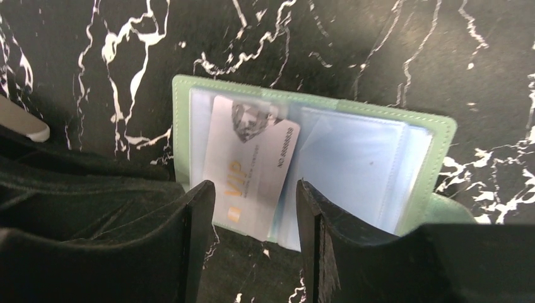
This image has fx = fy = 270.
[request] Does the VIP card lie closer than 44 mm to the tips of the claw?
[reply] Yes
